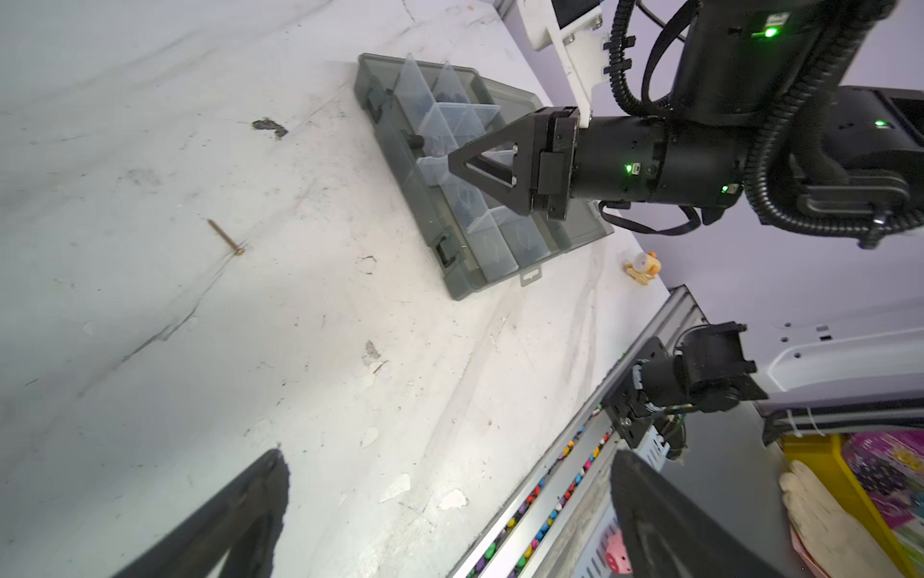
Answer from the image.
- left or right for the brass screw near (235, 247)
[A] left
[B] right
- A
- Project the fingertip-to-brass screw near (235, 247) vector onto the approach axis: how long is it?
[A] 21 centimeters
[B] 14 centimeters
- A
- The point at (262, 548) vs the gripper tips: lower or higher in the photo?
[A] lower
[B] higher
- A
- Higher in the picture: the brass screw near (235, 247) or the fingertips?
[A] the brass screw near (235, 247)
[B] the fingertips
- A
